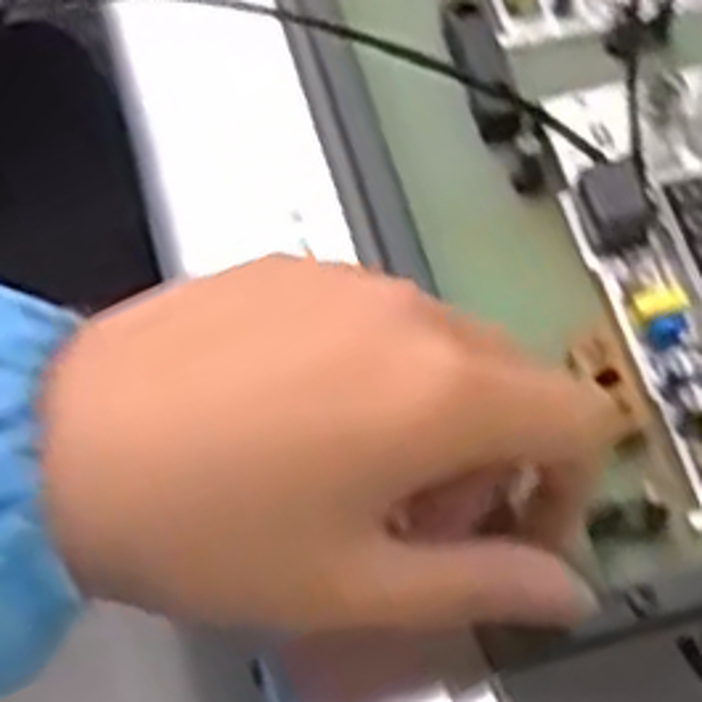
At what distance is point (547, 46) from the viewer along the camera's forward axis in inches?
17.97

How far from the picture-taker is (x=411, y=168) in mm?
410

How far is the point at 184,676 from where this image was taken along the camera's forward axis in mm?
1121

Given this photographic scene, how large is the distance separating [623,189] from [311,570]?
15.6cm

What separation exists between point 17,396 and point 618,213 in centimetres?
18.0

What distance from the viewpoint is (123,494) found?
0.298 meters

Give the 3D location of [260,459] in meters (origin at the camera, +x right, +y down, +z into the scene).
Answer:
(-0.017, 0.021, 0.300)

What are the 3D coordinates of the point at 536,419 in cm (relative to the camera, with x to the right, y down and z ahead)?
(3.7, 1.4, 31.2)

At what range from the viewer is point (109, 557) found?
0.299m

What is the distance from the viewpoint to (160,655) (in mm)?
1124

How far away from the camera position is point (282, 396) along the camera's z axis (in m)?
0.304

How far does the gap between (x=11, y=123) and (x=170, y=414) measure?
35.51 inches

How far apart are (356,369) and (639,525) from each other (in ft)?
0.333

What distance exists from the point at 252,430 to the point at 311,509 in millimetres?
19

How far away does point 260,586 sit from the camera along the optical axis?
30.2cm

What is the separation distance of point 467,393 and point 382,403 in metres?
0.016

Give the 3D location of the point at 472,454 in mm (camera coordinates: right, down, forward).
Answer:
(24, 20, 311)

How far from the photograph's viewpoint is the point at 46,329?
0.314m
